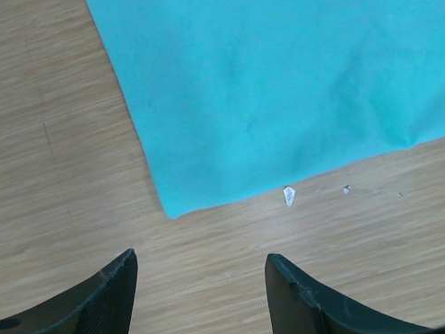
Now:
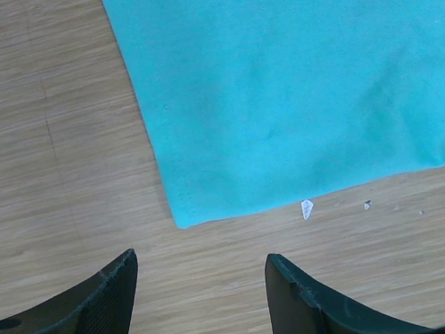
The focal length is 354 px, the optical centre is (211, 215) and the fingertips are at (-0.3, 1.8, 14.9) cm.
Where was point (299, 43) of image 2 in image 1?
[268, 41]
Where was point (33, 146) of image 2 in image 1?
[32, 148]
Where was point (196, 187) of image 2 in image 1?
[182, 178]
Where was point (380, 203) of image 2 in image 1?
[359, 187]
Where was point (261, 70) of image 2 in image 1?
[236, 67]
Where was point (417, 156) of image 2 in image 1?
[387, 139]
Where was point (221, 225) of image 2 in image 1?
[209, 215]
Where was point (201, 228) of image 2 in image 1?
[190, 219]
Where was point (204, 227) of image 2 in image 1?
[193, 218]
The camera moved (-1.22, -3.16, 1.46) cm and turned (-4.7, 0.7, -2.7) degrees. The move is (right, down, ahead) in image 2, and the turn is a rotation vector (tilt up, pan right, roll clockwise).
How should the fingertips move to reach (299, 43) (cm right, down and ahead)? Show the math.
Same point in image 1: (268, 41)
Lens distortion: small
Without the rotation = (268, 41) rotated by (4.7, -0.7, 2.7) degrees = (275, 7)
Disparity in y = 7 - 43 = -36 px
Pixels from centre = 7 - 215 = -208 px
Depth = (focal length × move down - pixels from centre × move ahead) / disparity = (354 × (-3.16) - (-208) × 1.46) / (-36) = (-1118.64 - (-303.68)) / (-36) = -814.96 / (-36) = 22.6 cm
Right of the camera ≈ 5.7 cm
Down from the camera ≈ -11.2 cm
Offset = (right, down, depth) - fingertips = (5.7, -11.2, 22.6) - (-0.3, 1.8, 14.9) = (6.0, -13.0, 7.7) cm
Would the fingertips close on that exact spot? no
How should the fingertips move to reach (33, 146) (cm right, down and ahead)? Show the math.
Same point in image 1: (32, 148)
Lens distortion: small
Without the rotation = (32, 148) rotated by (4.7, -0.7, 2.7) degrees = (27, 108)
Disparity in y = 108 - 146 = -38 px
Pixels from centre = 108 - 215 = -107 px
Depth = (focal length × move down - pixels from centre × move ahead) / disparity = (354 × (-3.16) - (-107) × 1.46) / (-38) = (-1118.64 - (-156.22)) / (-38) = -962.42 / (-38) = 25.3 cm
Right of the camera = (x - centre x) × depth / focal length = (33 - 211) × 25.3 / 354 = -12.7 cm
Down from the camera = (y - centre y) × depth / focal length = (146 - 215) × 25.3 / 354 = -4.9 cm
Offset = (right, down, depth) - fingertips = (-12.7, -4.9, 25.3) - (-0.3, 1.8, 14.9) = (-12.4, -6.7, 10.4) cm
Would the fingertips close on that exact spot? no
